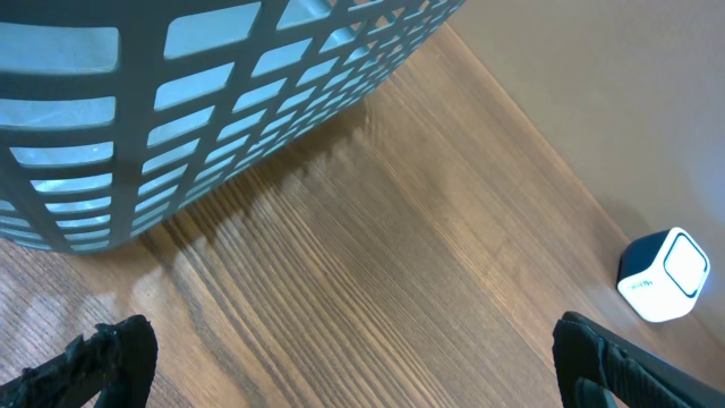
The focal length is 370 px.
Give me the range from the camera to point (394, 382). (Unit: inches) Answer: Maybe 12.1 in.
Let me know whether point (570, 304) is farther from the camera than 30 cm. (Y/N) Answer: Y
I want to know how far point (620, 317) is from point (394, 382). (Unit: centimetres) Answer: My estimate is 41.6 cm.
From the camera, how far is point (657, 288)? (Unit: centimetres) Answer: 52.7 cm.
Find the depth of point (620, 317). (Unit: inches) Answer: The camera is 21.0 in from point (620, 317).
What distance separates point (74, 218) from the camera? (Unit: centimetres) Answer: Approximately 16.0 cm.
